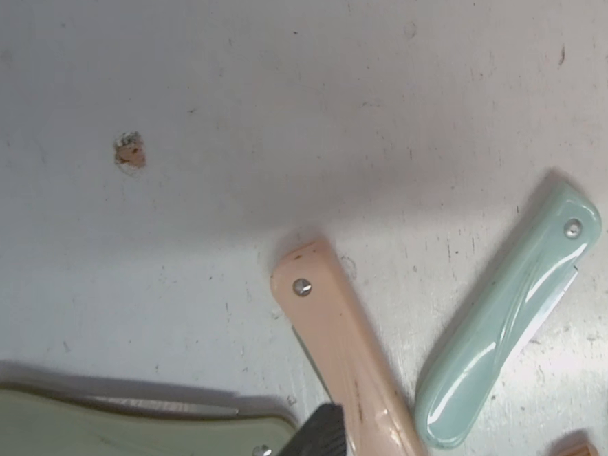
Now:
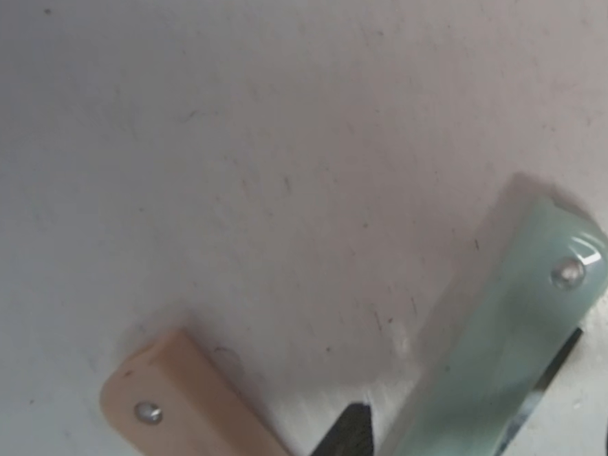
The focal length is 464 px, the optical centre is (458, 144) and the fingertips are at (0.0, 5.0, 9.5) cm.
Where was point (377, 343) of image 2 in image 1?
[446, 267]
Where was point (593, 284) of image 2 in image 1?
[587, 238]
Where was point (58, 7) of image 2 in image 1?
[300, 31]
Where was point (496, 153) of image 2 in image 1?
[536, 154]
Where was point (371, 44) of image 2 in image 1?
[474, 80]
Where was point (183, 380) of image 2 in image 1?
[328, 268]
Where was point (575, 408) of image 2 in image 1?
[565, 334]
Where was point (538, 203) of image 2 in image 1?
[560, 184]
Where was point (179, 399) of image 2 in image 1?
[327, 282]
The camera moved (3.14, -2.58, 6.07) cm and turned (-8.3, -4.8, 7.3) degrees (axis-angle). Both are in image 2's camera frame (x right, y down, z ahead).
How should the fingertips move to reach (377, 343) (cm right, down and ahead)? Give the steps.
In image 1: (446, 267)
Lens distortion: small
With the camera's turn undone = (446, 267) rotated by (8.3, 4.8, -7.3) degrees = (496, 196)
Shift in y = 196 - 343 = -147 px
Pixels from centre = 196 - 144 = 52 px
Depth = (focal length × move down - pixels from centre × move ahead) / shift = (464 × (-2.58) - 52 × 6.07) / (-147) = (-1197.12 - 315.64) / (-147) = -1512.76 / (-147) = 10.3 cm
Right of the camera ≈ -1.8 cm
Down from the camera ≈ 4.1 cm
From the fingertips = (right, down, depth) - fingertips = (-1.8, 4.1, 10.3) - (0.0, 5.0, 9.5) = (-1.8, -0.9, 0.8) cm
Between the fingers? maybe
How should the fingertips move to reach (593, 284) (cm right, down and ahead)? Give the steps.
In image 1: (587, 238)
Lens distortion: small
With the camera's turn undone = (587, 238) rotated by (8.3, 4.8, -7.3) degrees = (634, 152)
Shift in y = 152 - 284 = -132 px
Pixels from centre = 152 - 144 = 8 px
Depth = (focal length × move down - pixels from centre × move ahead) / shift = (464 × (-2.58) - 8 × 6.07) / (-132) = (-1197.12 - 48.56) / (-132) = -1245.68 / (-132) = 9.4 cm
Right of the camera ≈ 2.7 cm
Down from the camera ≈ 2.7 cm
From the fingertips = (right, down, depth) - fingertips = (2.7, 2.7, 9.4) - (0.0, 5.0, 9.5) = (2.7, -2.3, -0.1) cm
Between the fingers? no
